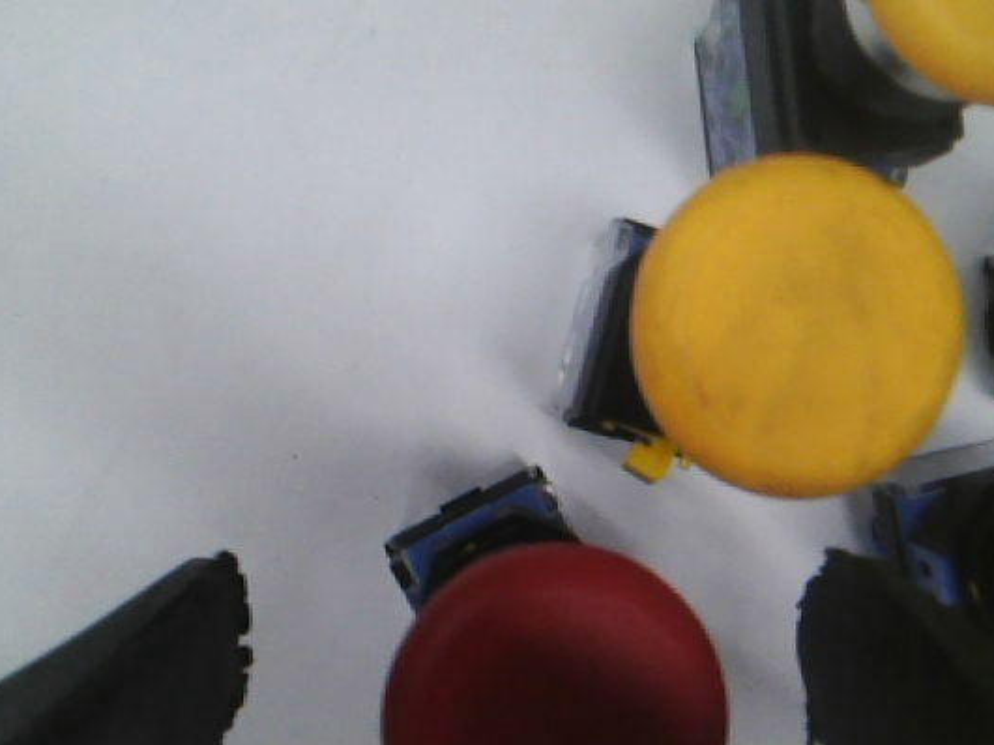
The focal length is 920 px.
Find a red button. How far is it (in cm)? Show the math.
Position in the image: (555, 710)
Edge pixels: (384, 719), (727, 719)
Span in the image = 727 - 384 = 343 px
Actual span ≈ 3.8 cm
Distance = focal length · actual span / span in the image = 920 · 3.8 / 343 = 10.2 cm
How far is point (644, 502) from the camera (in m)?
0.179
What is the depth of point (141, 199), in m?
0.168
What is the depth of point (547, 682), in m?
0.100
